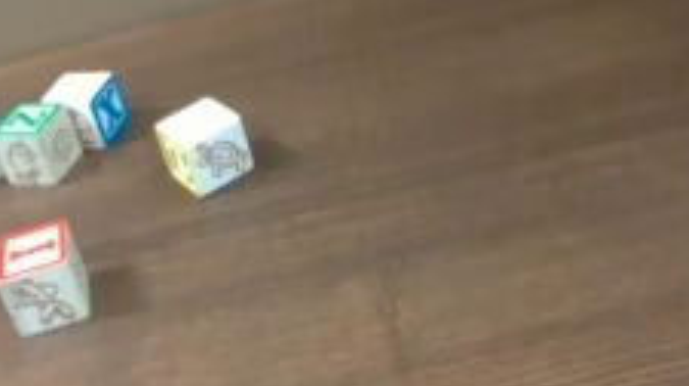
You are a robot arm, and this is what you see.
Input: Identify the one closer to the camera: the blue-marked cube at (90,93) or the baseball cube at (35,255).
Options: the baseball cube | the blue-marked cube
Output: the baseball cube
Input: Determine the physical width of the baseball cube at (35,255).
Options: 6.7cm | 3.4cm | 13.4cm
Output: 3.4cm
